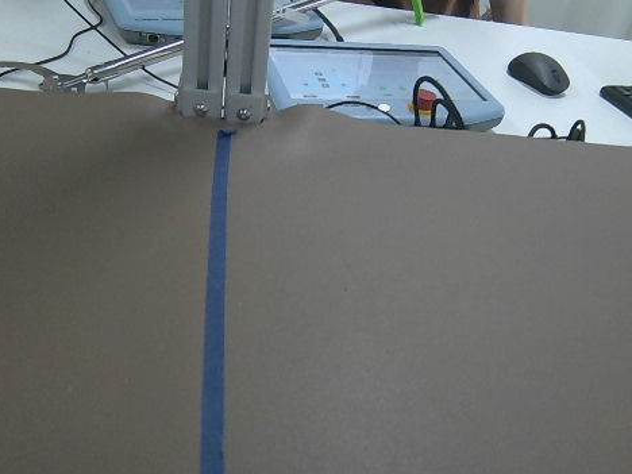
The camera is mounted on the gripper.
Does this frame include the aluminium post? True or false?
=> true
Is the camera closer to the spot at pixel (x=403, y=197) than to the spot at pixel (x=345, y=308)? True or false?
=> false
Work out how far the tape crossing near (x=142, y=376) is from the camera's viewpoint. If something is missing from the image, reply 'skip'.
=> skip
